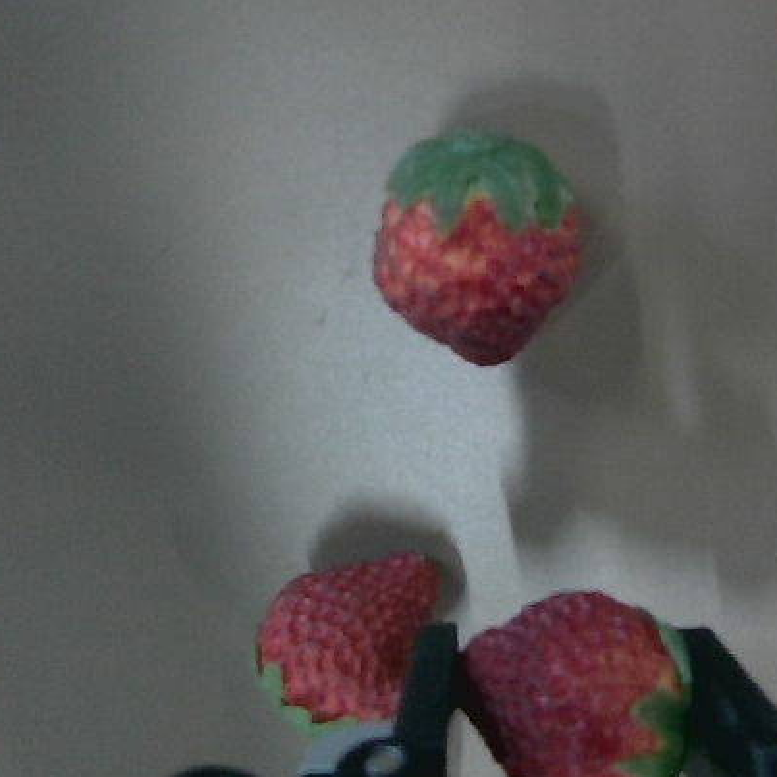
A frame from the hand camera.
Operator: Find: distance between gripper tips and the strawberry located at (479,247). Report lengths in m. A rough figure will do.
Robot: 0.08
